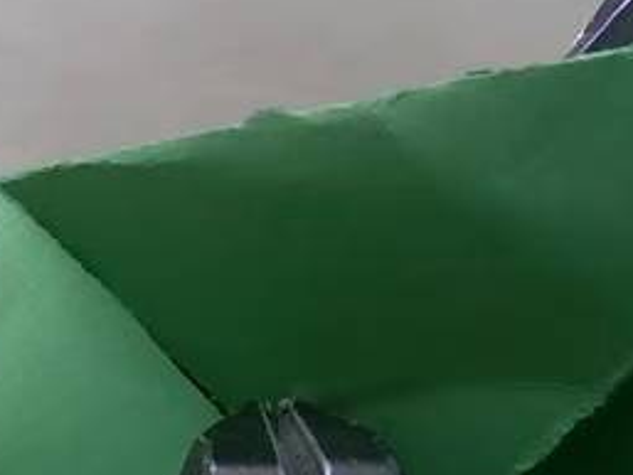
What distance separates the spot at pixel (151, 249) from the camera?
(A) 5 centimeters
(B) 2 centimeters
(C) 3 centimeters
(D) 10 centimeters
(D)
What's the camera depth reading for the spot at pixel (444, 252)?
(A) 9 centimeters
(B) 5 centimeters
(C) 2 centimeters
(A)
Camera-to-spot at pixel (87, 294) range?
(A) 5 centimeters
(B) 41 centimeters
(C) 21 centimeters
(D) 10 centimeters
(D)
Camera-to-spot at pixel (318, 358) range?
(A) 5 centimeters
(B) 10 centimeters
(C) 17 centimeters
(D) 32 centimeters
(B)
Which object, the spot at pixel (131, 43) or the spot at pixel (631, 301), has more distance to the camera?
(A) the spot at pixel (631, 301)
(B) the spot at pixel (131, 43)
(B)
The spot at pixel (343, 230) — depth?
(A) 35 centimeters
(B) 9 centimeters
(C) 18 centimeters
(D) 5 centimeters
(B)
